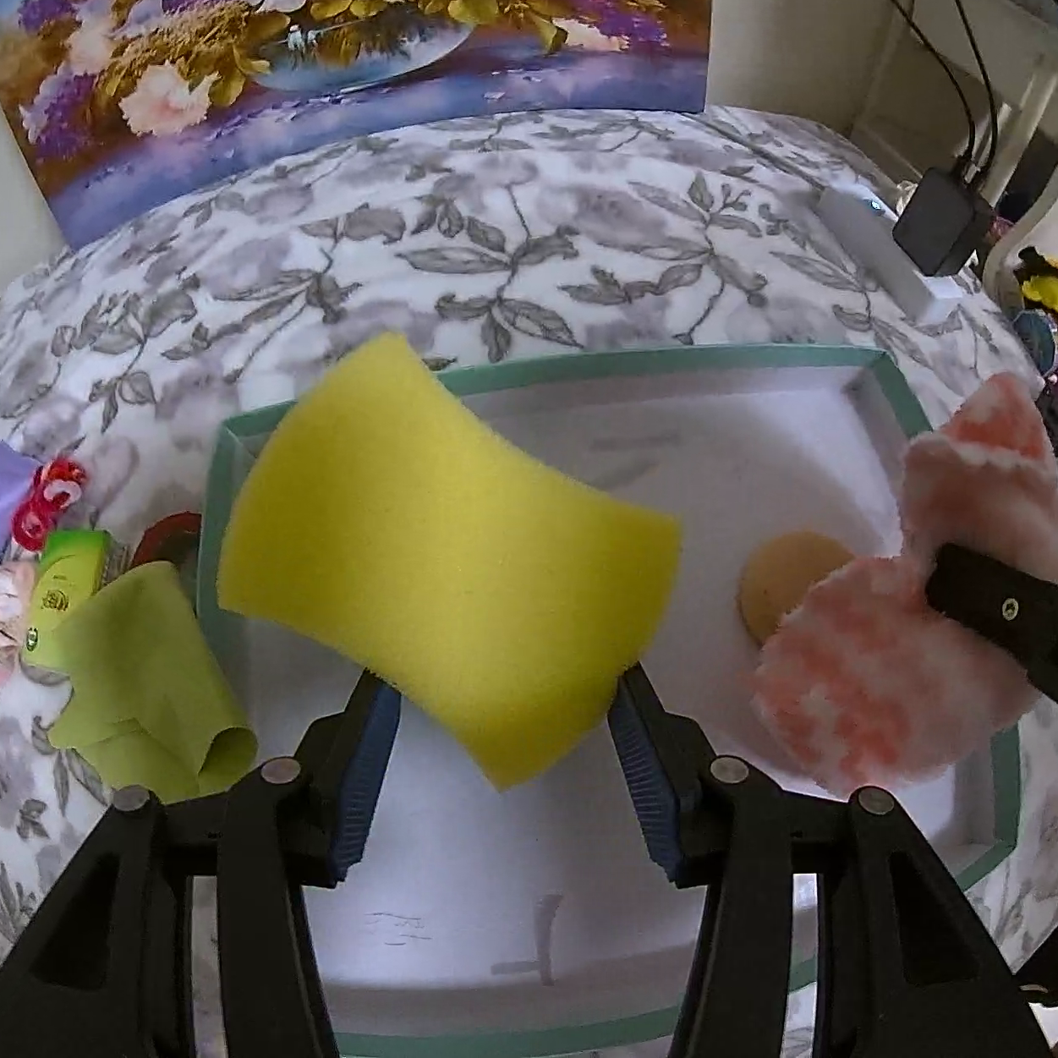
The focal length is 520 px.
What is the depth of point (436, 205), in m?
0.255
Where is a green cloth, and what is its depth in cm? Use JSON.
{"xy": [147, 678], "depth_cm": 15.2}
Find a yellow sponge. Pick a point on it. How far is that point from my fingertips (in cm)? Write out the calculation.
Where the fingertips would meet: pixel (498, 674), depth ≈ 13.1 cm
Yellow sponge: pixel (443, 551), depth ≈ 10.6 cm
Ahead = object depth - fingertip depth = 10.6 - 13.1 = -2.5 cm
Right of the fingertips ≈ -1.1 cm
Down from the fingertips ≈ -3.2 cm
Distance = sqrt(ahead^2 + right^2 + down^2) = sqrt((-2.5)^2 + (-1.1)^2 + (-3.2)^2) = 4.2 cm
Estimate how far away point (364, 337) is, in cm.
22.7
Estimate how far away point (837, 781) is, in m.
0.114
